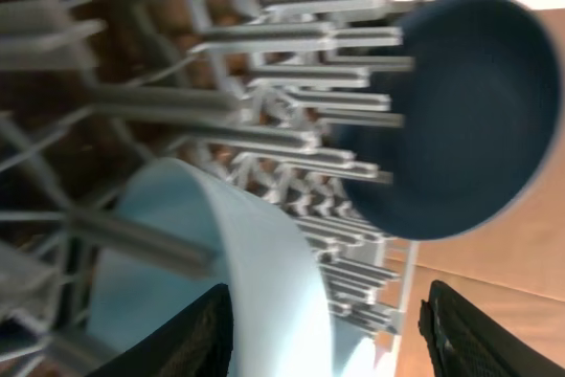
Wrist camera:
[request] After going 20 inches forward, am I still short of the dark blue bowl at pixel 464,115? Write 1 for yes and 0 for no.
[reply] 0
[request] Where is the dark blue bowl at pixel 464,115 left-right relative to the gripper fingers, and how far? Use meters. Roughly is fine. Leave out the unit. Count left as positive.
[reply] -0.12
